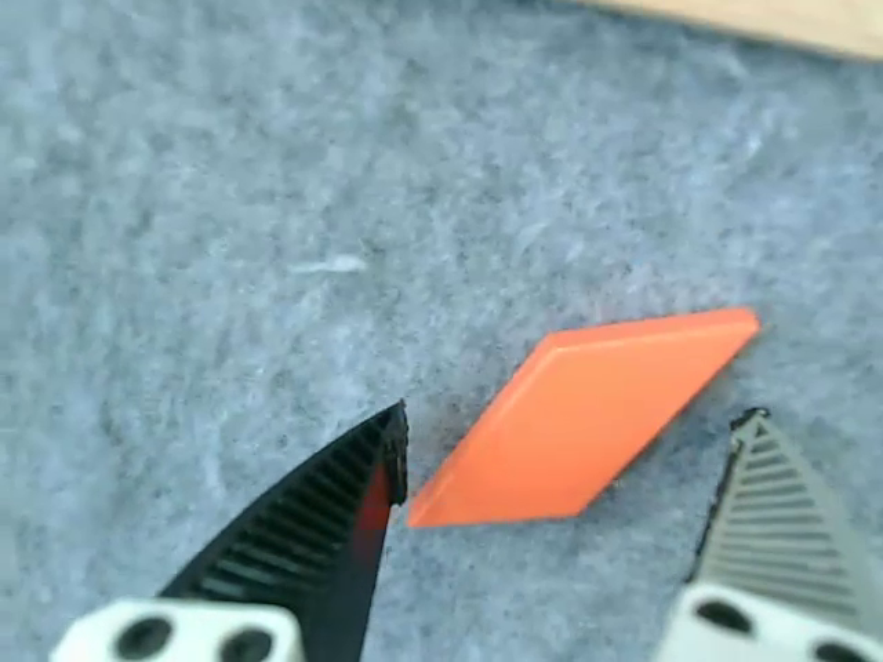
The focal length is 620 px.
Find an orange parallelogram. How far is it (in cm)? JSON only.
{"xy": [596, 392], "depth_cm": 10.8}
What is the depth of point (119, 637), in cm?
7.1
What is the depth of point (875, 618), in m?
0.07
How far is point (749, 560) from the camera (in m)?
0.08
